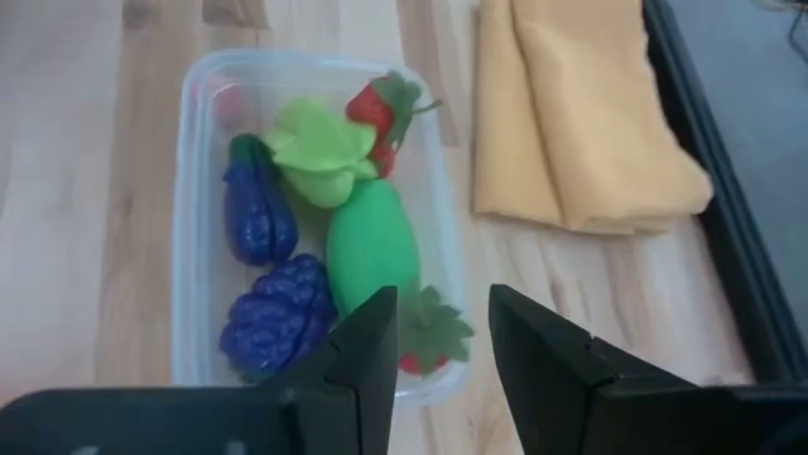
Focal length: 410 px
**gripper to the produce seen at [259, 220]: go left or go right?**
left

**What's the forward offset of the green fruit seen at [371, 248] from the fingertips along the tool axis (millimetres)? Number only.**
81

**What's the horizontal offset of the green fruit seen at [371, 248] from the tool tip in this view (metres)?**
0.027 left

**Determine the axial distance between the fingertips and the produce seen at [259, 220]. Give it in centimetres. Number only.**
8.4

